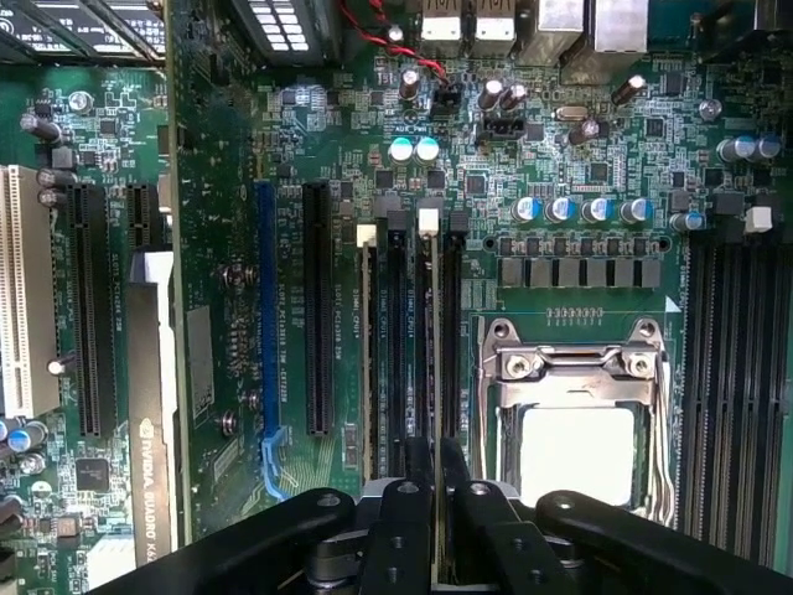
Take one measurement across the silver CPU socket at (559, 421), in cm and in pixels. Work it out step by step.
True span ~ 7.2 cm
Edges: (478, 422), (668, 421)
Span in pixels = sqrt((668 - 478)**2 + (422 - 421)**2) = 190 px
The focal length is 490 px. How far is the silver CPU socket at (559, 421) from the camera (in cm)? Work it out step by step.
Distance = focal length * true span / span in pixels = 490 * 7.2 / 190 = 18.6 cm
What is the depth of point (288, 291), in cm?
18.0
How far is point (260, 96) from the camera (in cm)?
17.4
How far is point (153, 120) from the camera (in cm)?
17.4
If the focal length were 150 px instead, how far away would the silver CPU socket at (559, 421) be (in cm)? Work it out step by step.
Distance = focal length * true span / span in pixels = 150 * 7.2 / 190 = 5.7 cm
